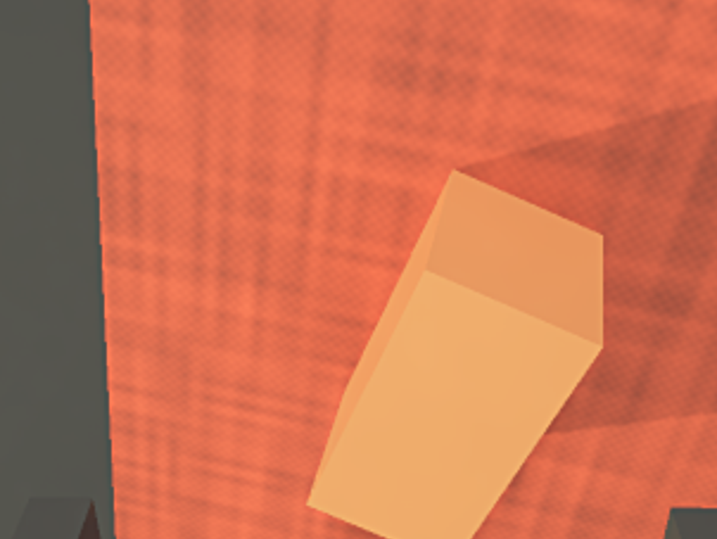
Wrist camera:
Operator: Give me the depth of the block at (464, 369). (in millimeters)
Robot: It's about 165 mm away.
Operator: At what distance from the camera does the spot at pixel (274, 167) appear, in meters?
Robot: Somewhere near 0.194 m.
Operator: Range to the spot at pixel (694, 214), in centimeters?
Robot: Approximately 18.2 cm.
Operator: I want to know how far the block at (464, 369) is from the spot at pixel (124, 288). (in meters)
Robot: Around 0.087 m.
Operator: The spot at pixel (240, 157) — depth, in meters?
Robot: It's roughly 0.194 m from the lens.
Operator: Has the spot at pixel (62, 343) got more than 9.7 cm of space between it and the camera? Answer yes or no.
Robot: Yes
